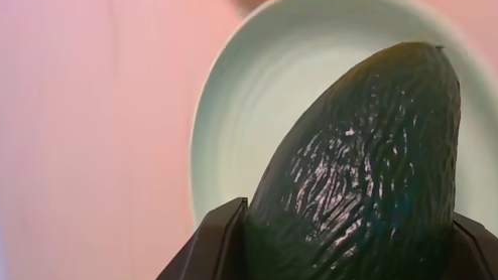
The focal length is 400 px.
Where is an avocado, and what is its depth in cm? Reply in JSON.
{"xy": [348, 226], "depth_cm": 9.0}
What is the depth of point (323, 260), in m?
0.09
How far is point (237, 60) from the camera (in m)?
0.21
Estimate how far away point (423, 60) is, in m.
0.10
